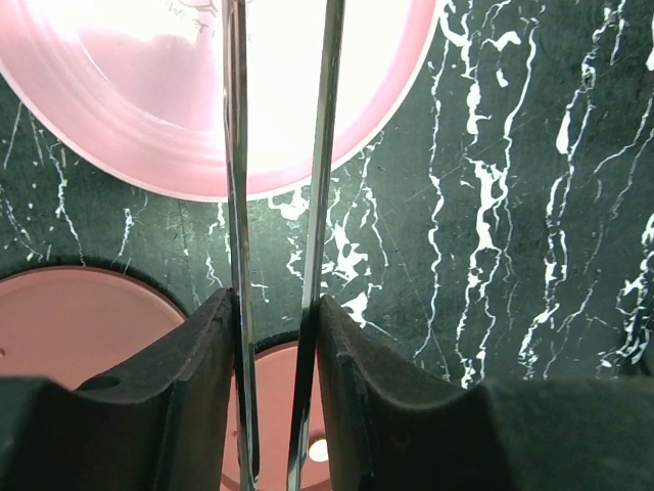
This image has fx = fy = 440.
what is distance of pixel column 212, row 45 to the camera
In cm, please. ~20 cm
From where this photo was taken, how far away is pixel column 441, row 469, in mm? ~40 mm
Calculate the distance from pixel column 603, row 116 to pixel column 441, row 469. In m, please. ~0.33 m
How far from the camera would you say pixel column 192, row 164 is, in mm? ~211 mm
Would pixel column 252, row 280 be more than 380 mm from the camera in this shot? no
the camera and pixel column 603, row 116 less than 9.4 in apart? no
